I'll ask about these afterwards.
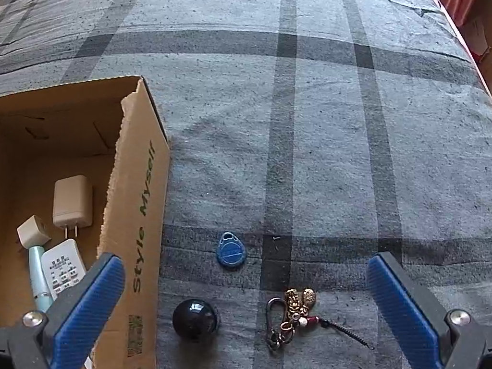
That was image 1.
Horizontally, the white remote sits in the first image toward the left.
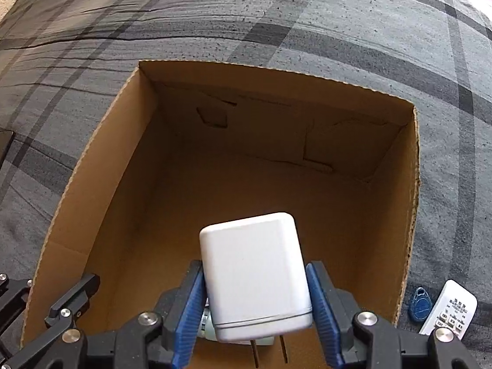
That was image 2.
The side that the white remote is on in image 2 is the right.
